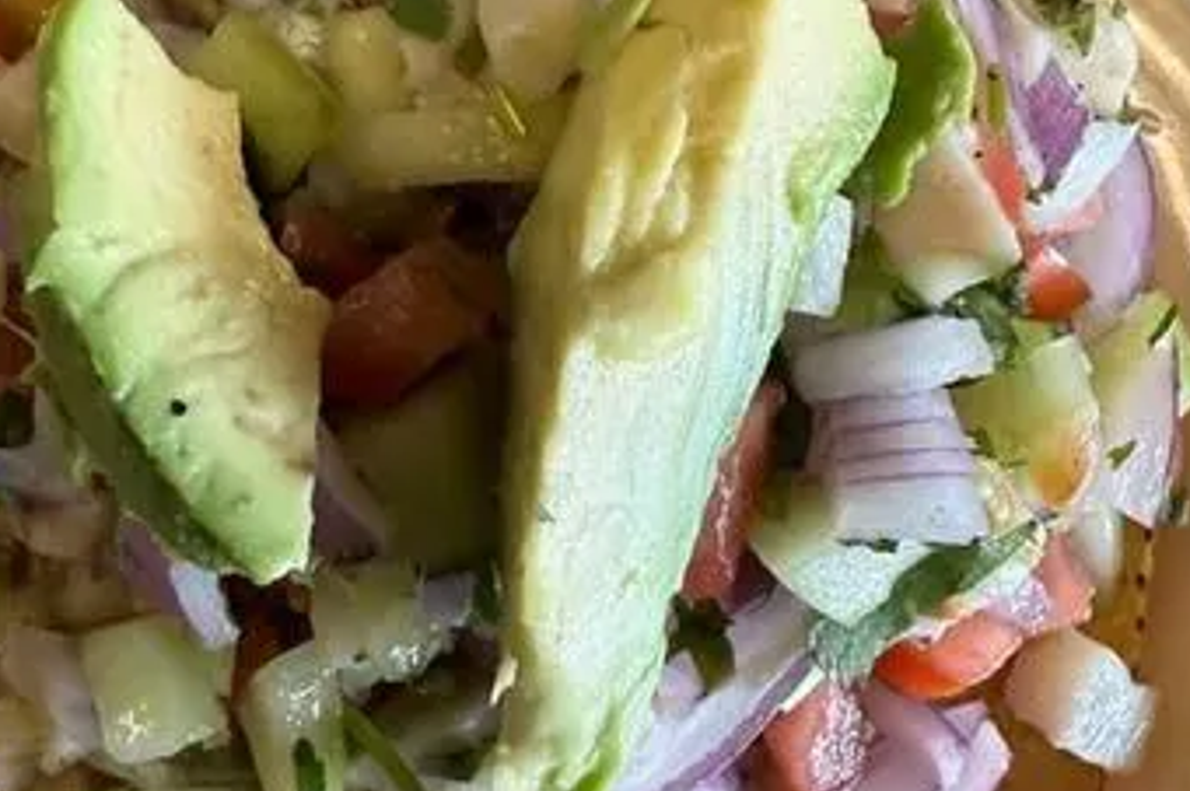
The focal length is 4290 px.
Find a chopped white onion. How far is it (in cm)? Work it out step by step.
Pixel: (890, 358)
Endpoints: (792, 372), (988, 344)
Size in pixels = √((988 − 792)² + (372 − 344)²) = 198 px
Physical size ≈ 1.8 cm
Distance from the camera = focal length × physical size / size in pixels = 4290 × 1.8 / 198 = 39.0 cm
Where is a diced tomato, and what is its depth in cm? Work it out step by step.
Pixel: (733, 502)
Endpoints: (698, 603), (771, 386)
Size in pixels = √((771 − 698)² + (603 − 386)²) = 229 px
Physical size ≈ 2.1 cm
Distance from the camera = focal length × physical size / size in pixels = 4290 × 2.1 / 229 = 39.3 cm
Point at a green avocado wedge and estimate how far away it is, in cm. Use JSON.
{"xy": [659, 327], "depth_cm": 34.7}
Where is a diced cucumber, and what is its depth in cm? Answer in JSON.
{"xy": [299, 750], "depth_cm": 39.2}
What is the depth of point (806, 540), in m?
0.393
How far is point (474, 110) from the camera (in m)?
0.379
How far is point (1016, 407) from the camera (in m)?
0.403
